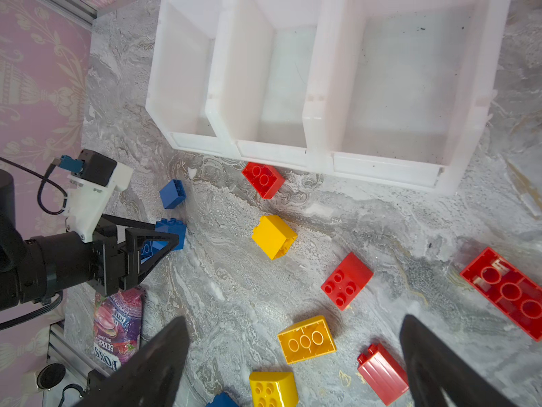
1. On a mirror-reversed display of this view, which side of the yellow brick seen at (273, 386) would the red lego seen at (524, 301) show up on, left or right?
left
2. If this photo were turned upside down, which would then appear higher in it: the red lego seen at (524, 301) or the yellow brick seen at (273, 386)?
the yellow brick
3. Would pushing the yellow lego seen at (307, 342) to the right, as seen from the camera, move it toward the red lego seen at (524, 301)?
yes
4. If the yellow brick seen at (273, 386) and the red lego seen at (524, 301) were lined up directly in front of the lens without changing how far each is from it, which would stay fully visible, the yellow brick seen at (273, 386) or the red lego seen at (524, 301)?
the red lego
